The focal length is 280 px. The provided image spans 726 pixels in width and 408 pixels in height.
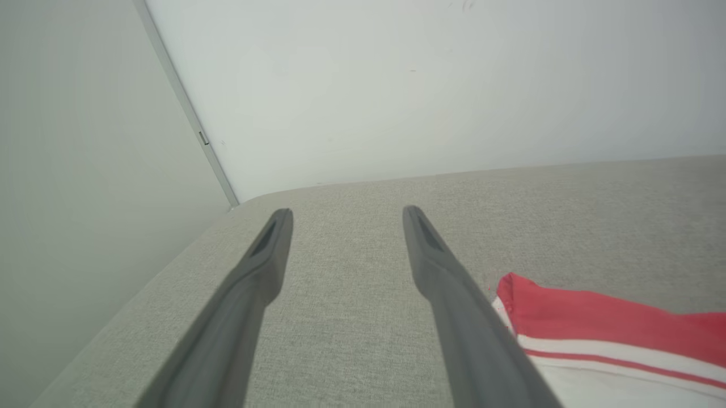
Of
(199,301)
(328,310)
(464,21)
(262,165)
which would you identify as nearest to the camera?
(328,310)

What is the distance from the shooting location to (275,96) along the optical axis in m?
0.654

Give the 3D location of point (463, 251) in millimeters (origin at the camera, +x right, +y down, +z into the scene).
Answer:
(105, 57, 283)

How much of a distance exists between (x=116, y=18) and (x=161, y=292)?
22.66 inches

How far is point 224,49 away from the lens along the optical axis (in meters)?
0.623

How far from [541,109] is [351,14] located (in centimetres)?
41.7

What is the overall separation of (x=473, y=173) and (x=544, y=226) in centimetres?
18.1

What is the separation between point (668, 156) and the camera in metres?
0.517

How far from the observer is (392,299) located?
0.250m

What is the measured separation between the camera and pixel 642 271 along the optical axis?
0.714 feet

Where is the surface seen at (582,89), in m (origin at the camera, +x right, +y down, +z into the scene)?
(0.415, -0.199, 0.502)

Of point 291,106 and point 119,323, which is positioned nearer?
point 119,323

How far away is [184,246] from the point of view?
2.258 feet

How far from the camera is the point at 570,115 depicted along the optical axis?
0.528 meters

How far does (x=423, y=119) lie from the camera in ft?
1.971

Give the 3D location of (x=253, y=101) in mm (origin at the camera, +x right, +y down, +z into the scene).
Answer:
(-265, -231, 674)

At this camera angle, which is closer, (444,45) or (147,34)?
(444,45)

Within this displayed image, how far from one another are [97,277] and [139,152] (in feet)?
0.874

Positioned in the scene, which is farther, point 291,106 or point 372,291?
point 291,106

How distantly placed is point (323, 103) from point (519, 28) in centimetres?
41.2

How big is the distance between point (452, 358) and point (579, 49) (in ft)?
2.056

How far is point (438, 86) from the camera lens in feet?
1.842

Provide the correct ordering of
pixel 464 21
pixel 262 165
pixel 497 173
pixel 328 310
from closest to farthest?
pixel 328 310
pixel 497 173
pixel 464 21
pixel 262 165
